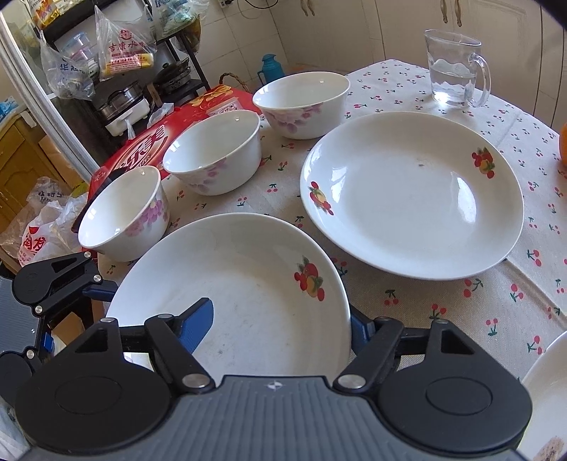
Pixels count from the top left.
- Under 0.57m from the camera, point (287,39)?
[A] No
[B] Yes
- [A]
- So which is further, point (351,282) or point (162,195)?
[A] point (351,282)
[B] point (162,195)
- [B]
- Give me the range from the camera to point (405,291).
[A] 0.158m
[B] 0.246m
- [A]
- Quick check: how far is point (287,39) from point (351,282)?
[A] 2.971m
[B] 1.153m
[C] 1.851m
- [C]
